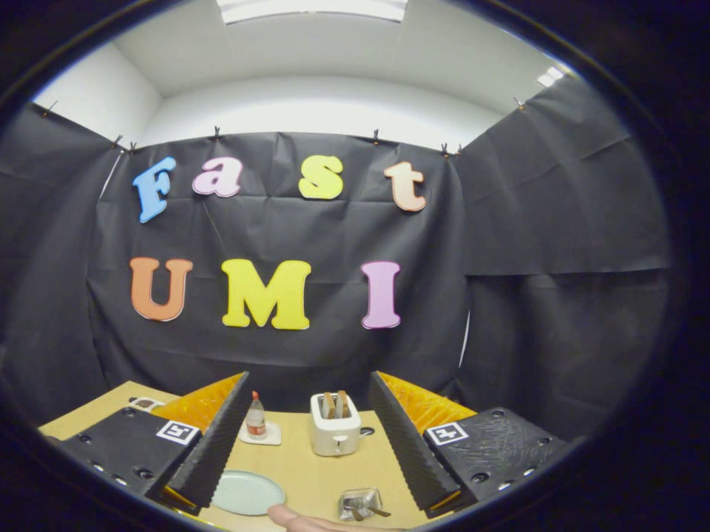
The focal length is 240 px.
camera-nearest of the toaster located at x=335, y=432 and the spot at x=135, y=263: the toaster located at x=335, y=432
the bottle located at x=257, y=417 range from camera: 0.473 meters
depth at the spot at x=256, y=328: 0.793 meters
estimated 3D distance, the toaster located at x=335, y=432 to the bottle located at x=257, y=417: 0.224 meters
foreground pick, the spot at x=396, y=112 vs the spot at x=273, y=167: the spot at x=273, y=167
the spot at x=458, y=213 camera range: 0.993 meters
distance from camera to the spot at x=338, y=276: 0.888 meters
